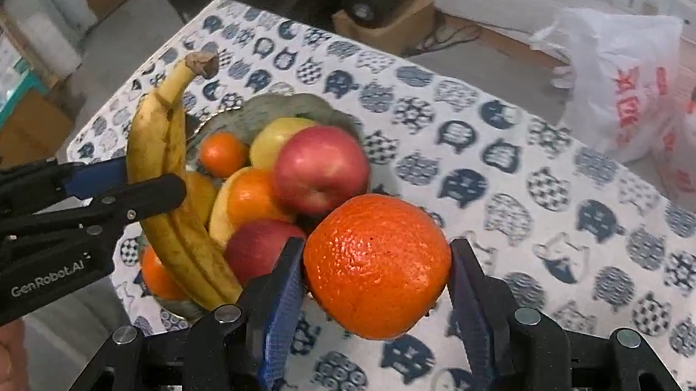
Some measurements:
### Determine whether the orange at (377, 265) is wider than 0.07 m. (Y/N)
N

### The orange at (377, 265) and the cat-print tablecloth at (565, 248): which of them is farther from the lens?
cat-print tablecloth

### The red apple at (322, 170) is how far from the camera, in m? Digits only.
0.251

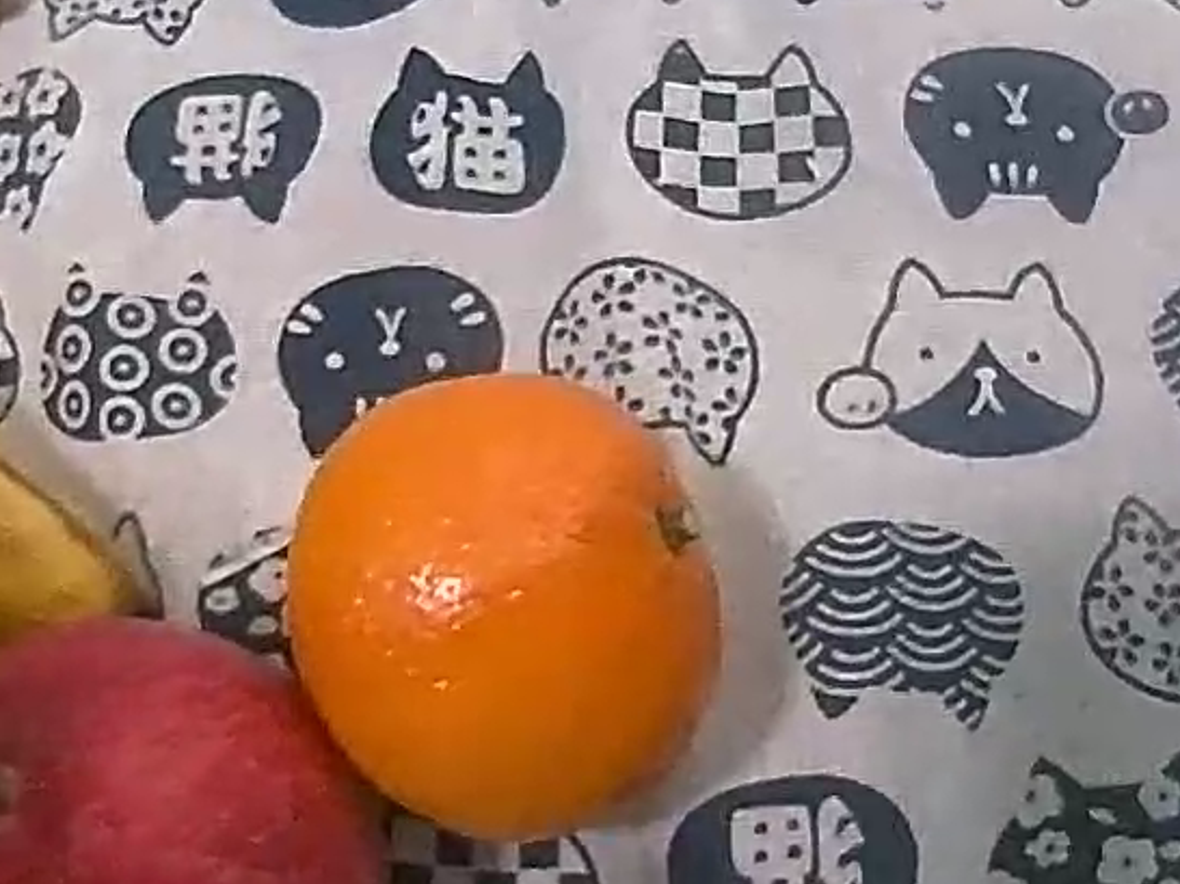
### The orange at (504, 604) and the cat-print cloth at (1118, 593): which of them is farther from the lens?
cat-print cloth

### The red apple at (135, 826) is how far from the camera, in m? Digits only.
0.152

